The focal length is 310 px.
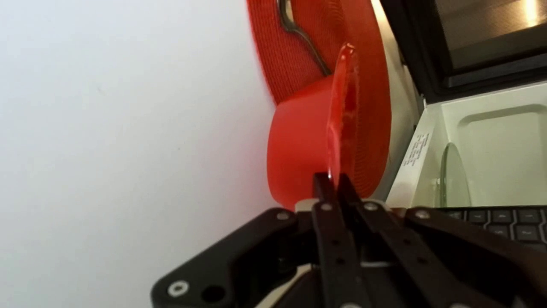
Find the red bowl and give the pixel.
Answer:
[298,141]

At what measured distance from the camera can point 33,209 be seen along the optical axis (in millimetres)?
127

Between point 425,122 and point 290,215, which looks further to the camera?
point 425,122

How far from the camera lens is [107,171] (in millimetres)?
152

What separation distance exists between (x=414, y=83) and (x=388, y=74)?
0.11 meters

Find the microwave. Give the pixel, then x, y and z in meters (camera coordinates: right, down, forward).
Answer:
(504, 149), at (0.474, -0.013, 0.649)

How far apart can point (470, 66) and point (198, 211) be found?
2.077 feet

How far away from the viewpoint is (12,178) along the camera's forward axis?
123 millimetres

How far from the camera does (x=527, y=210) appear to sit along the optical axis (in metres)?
0.25

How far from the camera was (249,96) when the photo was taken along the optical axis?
243 mm

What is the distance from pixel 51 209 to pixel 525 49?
725mm

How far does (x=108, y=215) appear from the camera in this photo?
0.15 m

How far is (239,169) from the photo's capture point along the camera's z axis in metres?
0.22

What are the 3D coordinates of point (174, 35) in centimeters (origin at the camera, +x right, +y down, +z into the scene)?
(-6.2, -7.4, 19.3)

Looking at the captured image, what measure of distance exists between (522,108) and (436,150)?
0.23 meters

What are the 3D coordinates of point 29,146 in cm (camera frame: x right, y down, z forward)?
(-10.0, -0.4, 12.8)

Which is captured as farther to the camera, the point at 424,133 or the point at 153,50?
the point at 424,133

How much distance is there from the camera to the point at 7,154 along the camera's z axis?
12.2 centimetres

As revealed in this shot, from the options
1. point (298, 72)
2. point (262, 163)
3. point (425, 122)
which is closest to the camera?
point (262, 163)
